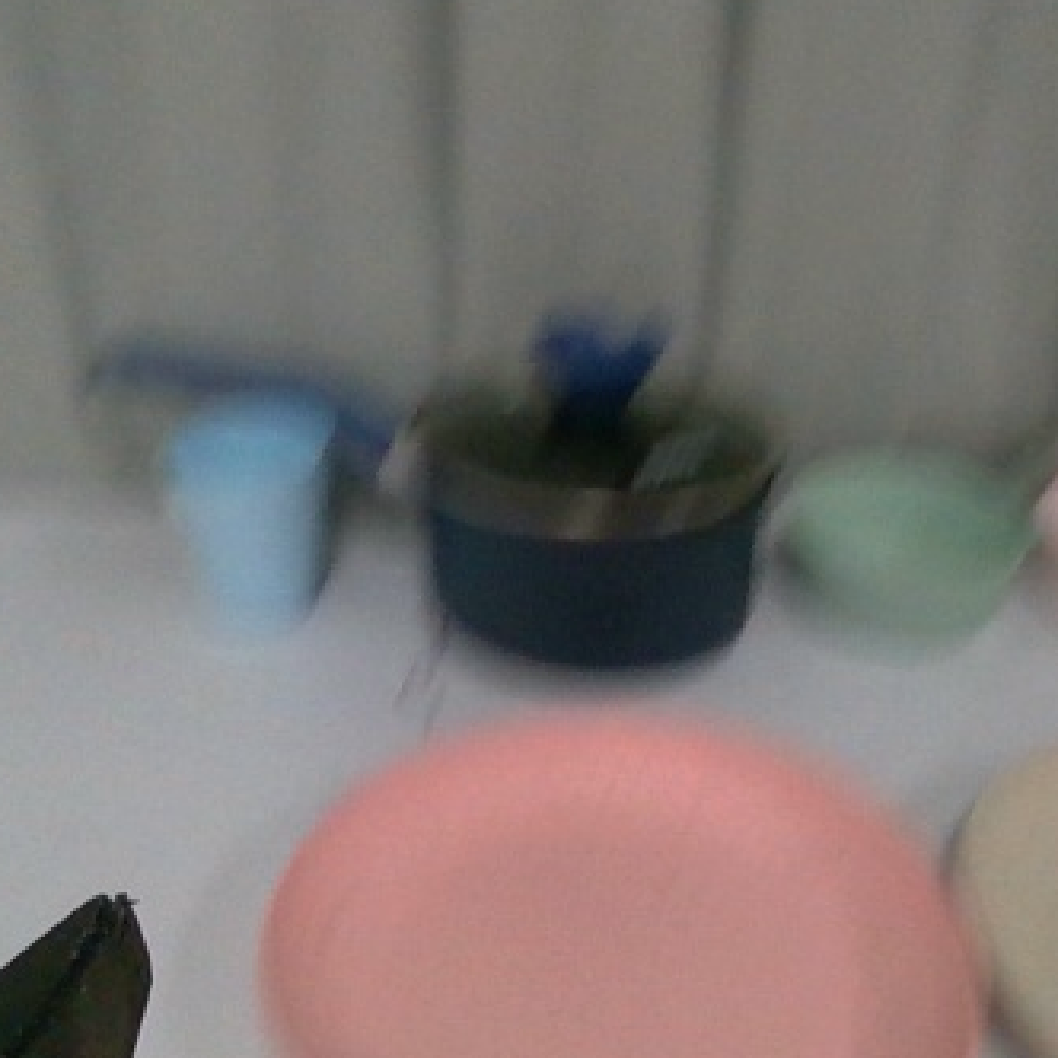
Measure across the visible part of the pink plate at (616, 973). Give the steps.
Physical size ~ 22.1 cm
Edges: (262, 986), (976, 986)
Size in the image = 976 - 262 = 714 px
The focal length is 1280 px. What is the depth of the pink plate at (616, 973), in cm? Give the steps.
Distance = focal length * physical size / size in the image = 1280 * 22.1 / 714 = 39.6 cm
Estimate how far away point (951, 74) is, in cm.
56.0
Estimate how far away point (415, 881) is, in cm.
45.8
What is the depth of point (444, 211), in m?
0.60
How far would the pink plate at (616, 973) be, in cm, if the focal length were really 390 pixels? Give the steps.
Distance = focal length * physical size / size in the image = 390 * 22.1 / 714 = 12.1 cm
